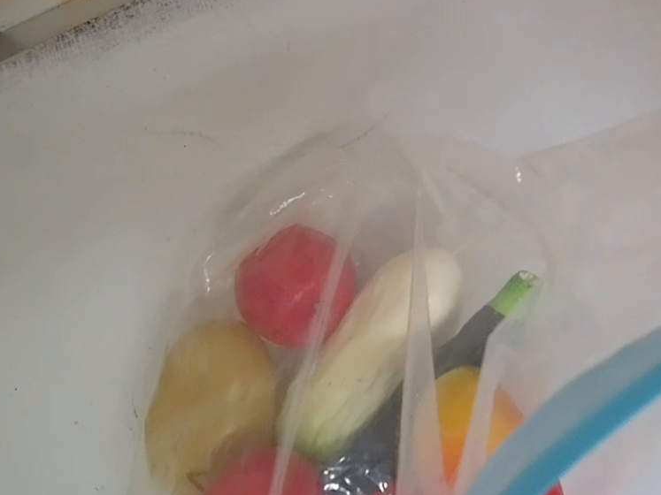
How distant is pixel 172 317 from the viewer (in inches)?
14.82

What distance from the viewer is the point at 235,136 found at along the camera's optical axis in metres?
0.392

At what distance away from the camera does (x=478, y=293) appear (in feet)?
1.065

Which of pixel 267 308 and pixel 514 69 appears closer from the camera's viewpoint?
pixel 267 308

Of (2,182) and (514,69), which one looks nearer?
(514,69)

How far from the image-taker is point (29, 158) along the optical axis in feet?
1.415

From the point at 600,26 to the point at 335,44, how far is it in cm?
16.2

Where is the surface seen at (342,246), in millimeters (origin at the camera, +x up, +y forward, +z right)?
(0, 318, 9)

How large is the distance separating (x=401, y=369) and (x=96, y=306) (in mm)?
209

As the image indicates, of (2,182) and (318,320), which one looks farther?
(2,182)

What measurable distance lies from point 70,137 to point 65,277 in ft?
0.285

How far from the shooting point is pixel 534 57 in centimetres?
34.7

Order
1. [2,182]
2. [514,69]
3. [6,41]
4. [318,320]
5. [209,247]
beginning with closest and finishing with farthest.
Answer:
[318,320] → [514,69] → [209,247] → [2,182] → [6,41]

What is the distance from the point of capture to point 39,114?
1.433 ft

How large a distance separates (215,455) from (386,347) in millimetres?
97

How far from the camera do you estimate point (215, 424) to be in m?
0.300

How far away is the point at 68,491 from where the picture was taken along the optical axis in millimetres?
371

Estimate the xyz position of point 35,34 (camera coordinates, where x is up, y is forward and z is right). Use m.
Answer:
(0.137, 0.475, -0.199)

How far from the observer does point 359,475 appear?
27.1 centimetres

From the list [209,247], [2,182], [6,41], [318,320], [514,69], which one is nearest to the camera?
[318,320]

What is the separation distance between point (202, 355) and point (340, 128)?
0.151 metres

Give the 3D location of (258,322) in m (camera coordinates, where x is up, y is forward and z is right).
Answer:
(-0.036, 0.306, -0.032)
